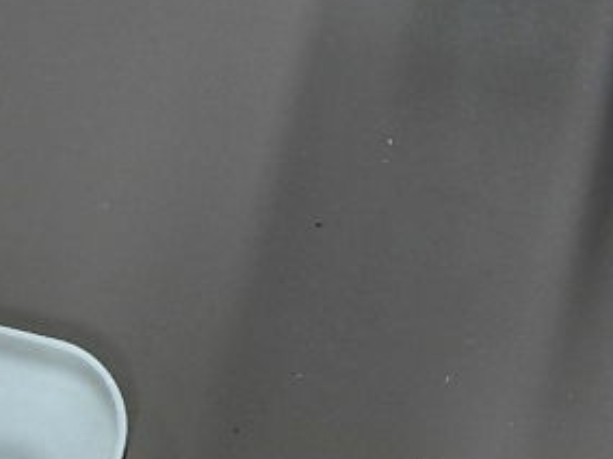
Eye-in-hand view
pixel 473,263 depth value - 38.8 cm.
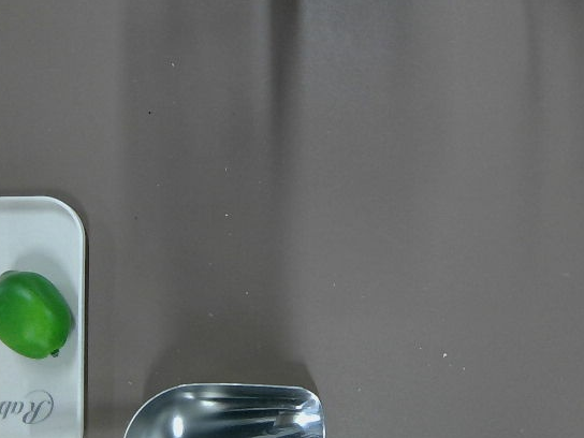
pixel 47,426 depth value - 40.2 cm.
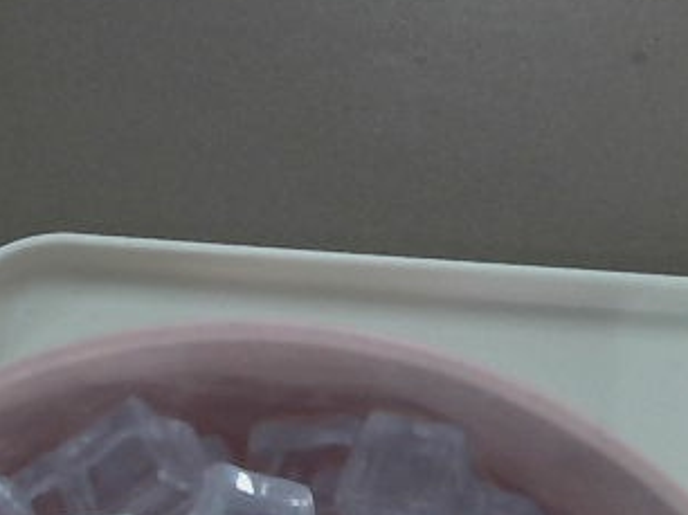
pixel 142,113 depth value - 26.5 cm.
